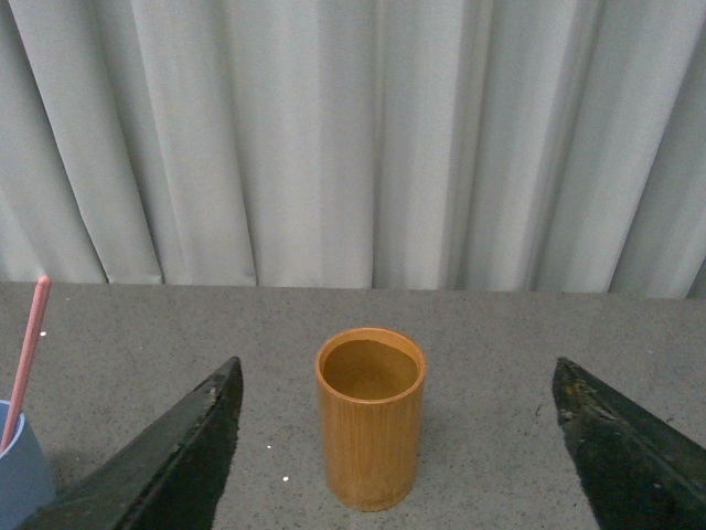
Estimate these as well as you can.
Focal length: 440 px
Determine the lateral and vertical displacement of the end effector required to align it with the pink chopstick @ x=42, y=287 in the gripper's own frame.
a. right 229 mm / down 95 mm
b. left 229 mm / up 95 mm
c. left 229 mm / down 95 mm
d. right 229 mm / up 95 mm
c.
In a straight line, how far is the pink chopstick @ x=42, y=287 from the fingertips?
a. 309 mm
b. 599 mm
a.
